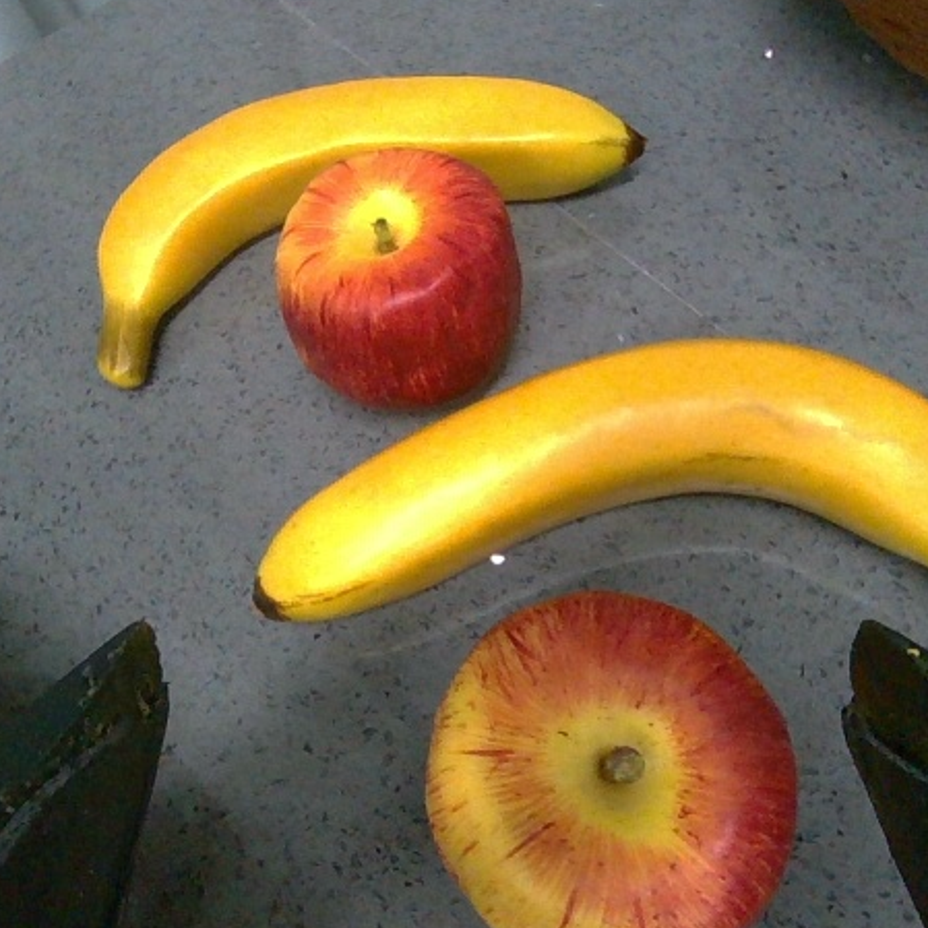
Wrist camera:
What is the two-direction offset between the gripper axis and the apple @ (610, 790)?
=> right by 2.4 centimetres and down by 4.7 centimetres
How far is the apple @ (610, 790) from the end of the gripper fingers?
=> 5.5 centimetres
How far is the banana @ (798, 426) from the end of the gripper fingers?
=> 13.1 centimetres
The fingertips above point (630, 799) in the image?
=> yes
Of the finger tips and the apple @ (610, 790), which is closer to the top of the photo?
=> the finger tips
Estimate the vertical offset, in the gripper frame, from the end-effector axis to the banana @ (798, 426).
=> down by 2.3 centimetres
